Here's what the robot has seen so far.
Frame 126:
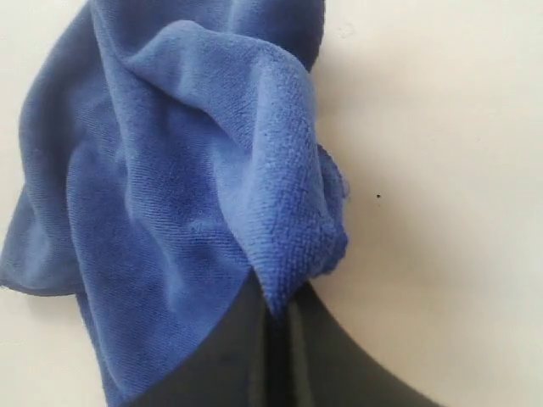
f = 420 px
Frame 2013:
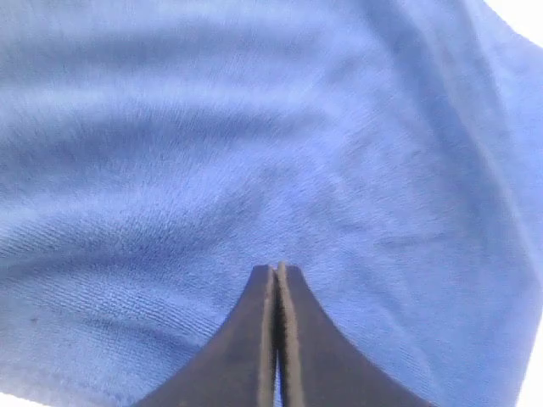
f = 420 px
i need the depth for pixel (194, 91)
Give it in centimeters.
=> 17.9cm.
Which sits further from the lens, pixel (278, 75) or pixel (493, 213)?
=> Pixel (493, 213).
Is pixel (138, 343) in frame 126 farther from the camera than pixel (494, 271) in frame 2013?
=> No.
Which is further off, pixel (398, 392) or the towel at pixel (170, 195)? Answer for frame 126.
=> The towel at pixel (170, 195).
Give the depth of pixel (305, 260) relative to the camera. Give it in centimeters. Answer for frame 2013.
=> 19.0cm.
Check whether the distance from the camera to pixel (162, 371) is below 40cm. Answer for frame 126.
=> Yes.
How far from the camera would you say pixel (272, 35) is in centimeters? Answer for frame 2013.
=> 19.7cm.
